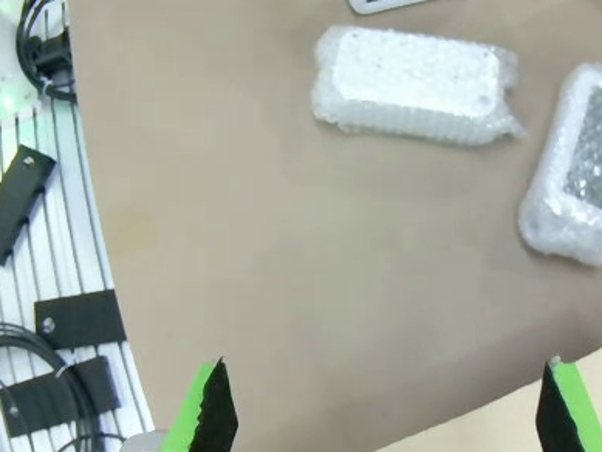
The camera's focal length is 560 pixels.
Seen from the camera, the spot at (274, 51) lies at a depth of 515 mm.
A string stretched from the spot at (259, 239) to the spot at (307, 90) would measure 144 mm.
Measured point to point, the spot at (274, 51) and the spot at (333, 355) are 284 mm apart.
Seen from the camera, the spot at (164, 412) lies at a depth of 425 mm.
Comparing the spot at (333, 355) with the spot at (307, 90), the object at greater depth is the spot at (307, 90).
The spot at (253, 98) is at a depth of 502 mm.
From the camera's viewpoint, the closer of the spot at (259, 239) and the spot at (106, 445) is the spot at (259, 239).
